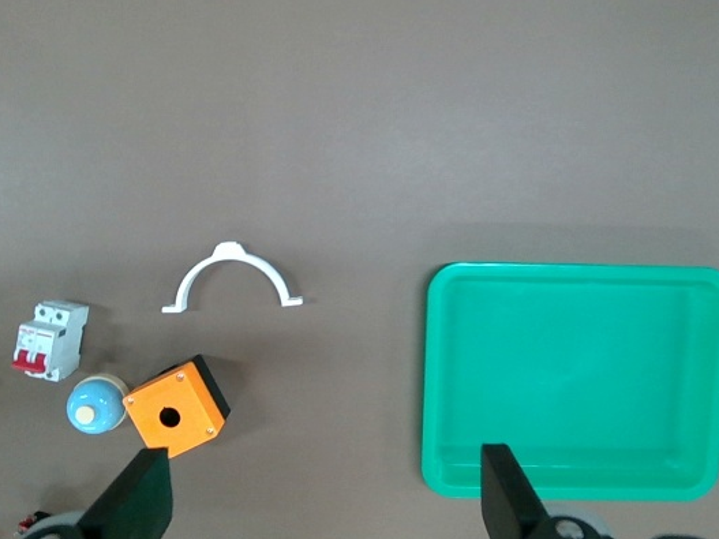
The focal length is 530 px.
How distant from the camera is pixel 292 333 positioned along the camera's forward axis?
59.0cm

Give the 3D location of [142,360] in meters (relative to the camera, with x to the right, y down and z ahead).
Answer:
(-0.244, 0.103, 0.594)

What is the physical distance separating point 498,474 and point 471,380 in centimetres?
48.0

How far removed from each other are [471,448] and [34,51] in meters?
0.65

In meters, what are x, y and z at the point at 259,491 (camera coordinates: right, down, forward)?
(-0.115, 0.258, 0.613)

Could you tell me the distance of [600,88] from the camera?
1.829 feet

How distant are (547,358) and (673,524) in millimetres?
256

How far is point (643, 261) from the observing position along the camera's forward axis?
58.0 cm

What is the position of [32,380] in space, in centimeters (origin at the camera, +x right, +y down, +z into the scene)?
(-37.2, 12.5, 59.7)

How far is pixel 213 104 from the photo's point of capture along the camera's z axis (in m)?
0.56

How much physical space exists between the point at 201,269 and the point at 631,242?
47.1 cm

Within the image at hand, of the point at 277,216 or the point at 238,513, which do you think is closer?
the point at 277,216

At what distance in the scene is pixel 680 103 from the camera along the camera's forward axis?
0.56 metres

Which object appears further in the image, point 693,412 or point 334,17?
point 693,412

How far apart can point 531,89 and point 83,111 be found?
47.9 centimetres

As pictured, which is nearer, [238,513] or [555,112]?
[555,112]

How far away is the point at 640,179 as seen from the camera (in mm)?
569

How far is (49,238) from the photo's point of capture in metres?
0.58

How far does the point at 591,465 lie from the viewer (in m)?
0.60

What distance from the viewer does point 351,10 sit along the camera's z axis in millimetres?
548

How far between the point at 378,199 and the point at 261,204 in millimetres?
127
